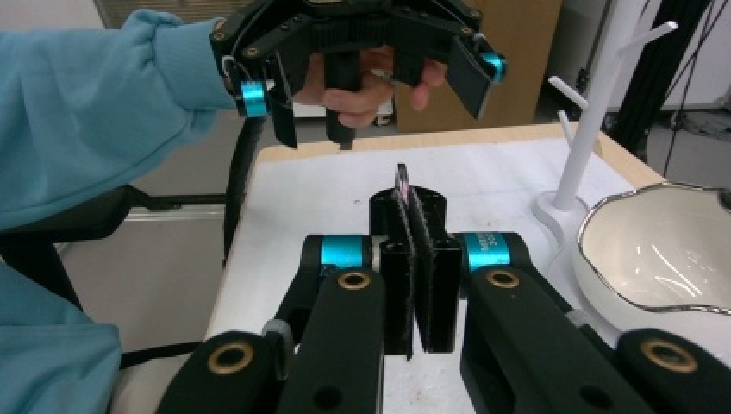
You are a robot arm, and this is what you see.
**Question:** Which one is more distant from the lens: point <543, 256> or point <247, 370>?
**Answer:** point <543, 256>

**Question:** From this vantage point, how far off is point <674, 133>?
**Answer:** 206.3cm

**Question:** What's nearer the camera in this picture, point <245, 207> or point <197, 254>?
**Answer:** point <245, 207>

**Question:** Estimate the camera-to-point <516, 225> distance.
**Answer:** 43.3cm

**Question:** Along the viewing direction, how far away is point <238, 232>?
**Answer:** 45.1cm

